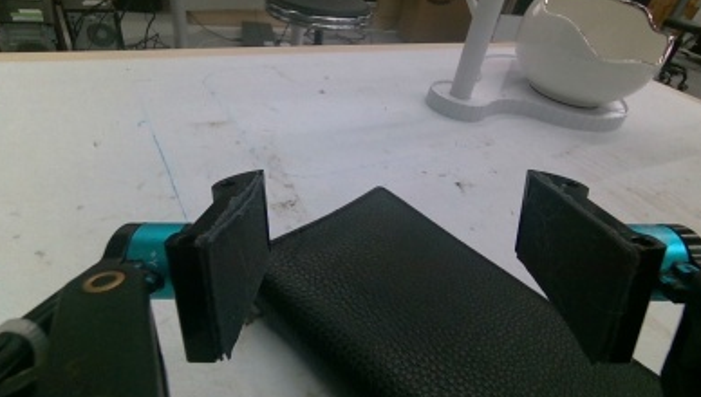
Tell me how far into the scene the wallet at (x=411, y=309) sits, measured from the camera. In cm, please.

roughly 16 cm

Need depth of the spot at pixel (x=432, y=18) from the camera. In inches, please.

roughly 101 in

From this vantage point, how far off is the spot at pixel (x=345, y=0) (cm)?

roughly 119 cm

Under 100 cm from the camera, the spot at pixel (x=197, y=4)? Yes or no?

no

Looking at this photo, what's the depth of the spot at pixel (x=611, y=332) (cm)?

roughly 7 cm

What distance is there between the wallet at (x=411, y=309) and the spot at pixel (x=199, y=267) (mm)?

roughly 107 mm

